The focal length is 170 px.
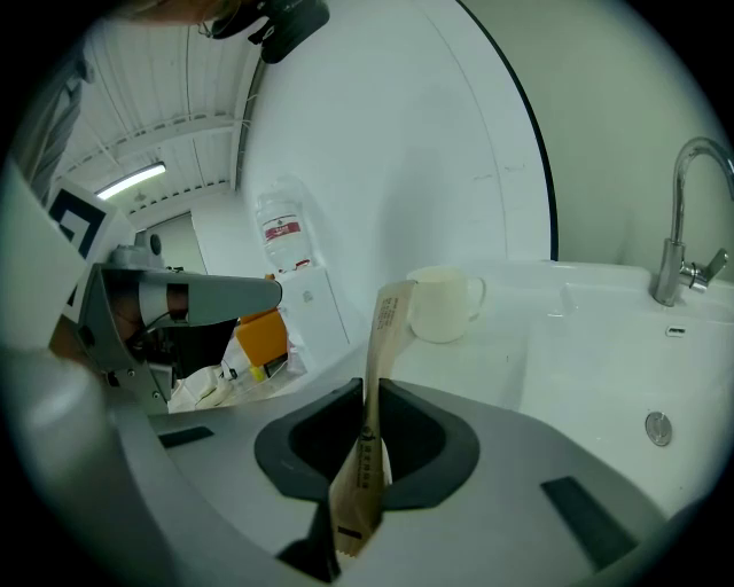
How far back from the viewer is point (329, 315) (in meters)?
1.052

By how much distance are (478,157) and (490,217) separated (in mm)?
134

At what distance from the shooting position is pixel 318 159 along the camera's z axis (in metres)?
0.673

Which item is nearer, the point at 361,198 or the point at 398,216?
the point at 398,216

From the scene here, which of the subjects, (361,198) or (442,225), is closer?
(442,225)

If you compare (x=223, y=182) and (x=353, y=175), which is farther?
(x=223, y=182)

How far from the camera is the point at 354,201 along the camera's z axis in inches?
23.92

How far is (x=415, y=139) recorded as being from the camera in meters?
0.355

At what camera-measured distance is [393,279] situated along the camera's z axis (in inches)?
23.95

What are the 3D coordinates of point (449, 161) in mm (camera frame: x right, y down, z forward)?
(187, -310, 326)

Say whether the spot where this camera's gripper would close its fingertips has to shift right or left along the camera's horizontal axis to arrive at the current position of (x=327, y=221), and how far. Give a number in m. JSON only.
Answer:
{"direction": "left", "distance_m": 0.197}

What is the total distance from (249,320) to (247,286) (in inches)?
61.28

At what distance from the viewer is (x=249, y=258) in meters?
3.036

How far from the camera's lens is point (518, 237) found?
285 millimetres

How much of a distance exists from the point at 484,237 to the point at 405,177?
26.9 centimetres

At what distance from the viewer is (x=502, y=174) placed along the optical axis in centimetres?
25.9

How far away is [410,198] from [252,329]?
1537 mm

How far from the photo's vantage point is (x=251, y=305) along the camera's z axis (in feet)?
0.394

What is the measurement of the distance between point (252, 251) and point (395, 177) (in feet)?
11.775

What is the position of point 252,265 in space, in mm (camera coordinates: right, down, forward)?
(-2345, -561, 3090)

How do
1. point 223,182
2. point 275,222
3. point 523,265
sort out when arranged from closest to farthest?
point 523,265 < point 275,222 < point 223,182

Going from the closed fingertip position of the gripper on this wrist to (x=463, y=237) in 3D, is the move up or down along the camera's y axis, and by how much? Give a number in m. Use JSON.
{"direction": "up", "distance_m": 0.186}

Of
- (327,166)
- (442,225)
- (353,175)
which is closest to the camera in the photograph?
(442,225)

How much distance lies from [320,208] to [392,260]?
0.501 metres

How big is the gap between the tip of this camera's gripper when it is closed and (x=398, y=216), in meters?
0.492

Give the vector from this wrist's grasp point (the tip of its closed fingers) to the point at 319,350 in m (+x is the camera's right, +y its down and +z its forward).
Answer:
(-0.312, 0.314, 0.951)

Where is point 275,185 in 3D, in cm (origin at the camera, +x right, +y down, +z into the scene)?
(-53.4, -61.9, 82.7)
